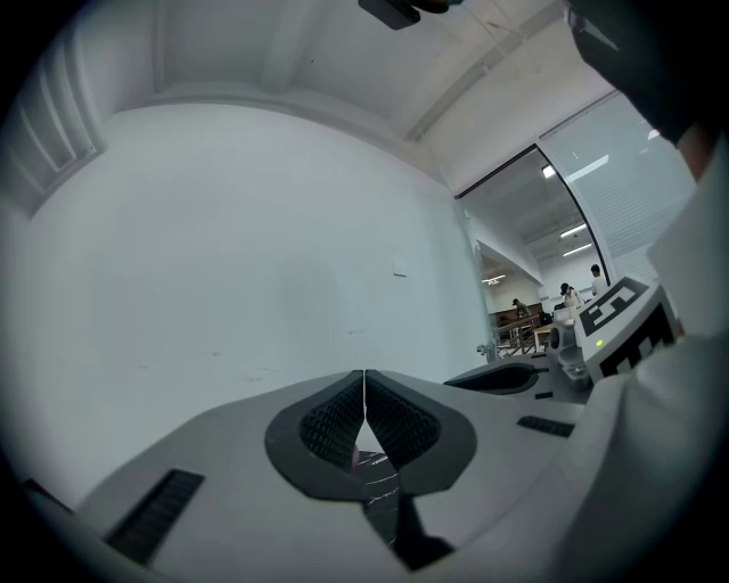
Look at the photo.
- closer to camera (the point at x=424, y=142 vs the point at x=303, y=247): The point at x=303, y=247.
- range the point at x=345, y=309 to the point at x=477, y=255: 143 centimetres.
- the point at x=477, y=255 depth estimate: 144 centimetres.
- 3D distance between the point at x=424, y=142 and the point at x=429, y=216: 168 centimetres.
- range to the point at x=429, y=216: 121 centimetres.
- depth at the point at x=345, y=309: 69 centimetres.
